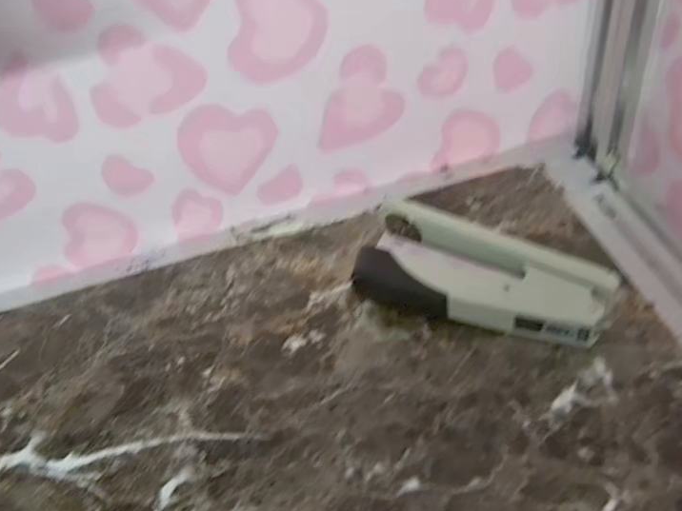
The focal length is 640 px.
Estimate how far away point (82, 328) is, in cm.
44.6
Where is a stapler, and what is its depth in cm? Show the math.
Position in the image: (485, 286)
Edge pixels: (368, 243), (606, 326)
Apparent span = √((606 - 368)² + (326 - 243)²) = 252 px
Physical span ≈ 14.3 cm
Distance = focal length × physical span / apparent span = 640 × 14.3 / 252 = 36.3 cm
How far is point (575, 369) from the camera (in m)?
0.360
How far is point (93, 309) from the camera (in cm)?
45.8
